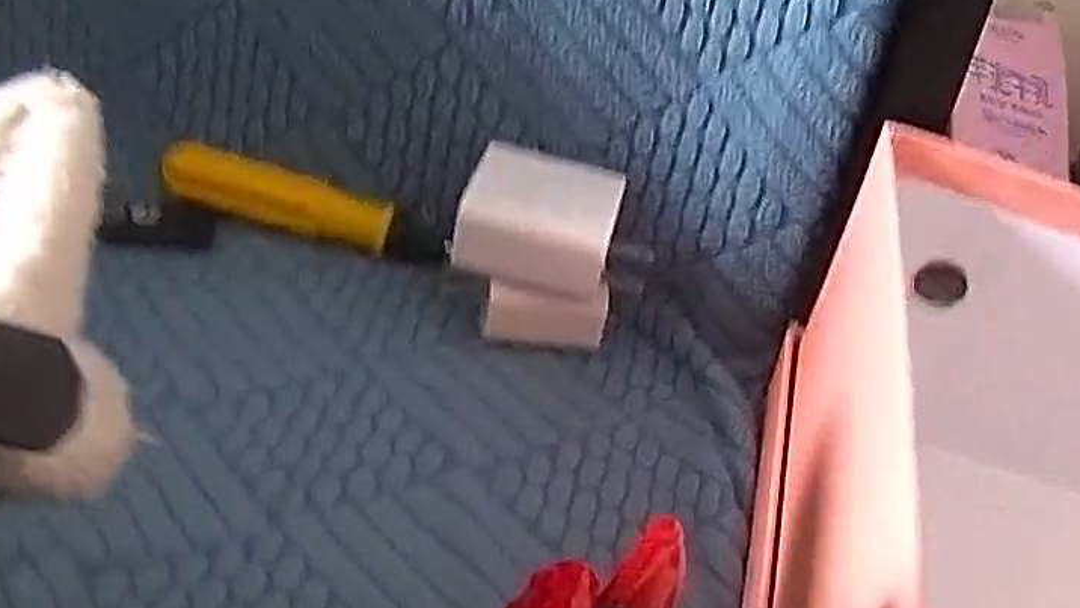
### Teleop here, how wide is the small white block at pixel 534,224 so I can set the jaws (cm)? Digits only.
5.4

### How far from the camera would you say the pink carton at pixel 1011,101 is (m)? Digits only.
1.170

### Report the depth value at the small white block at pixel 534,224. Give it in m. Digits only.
0.388

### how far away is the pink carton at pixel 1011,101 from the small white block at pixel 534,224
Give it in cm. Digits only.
98.4

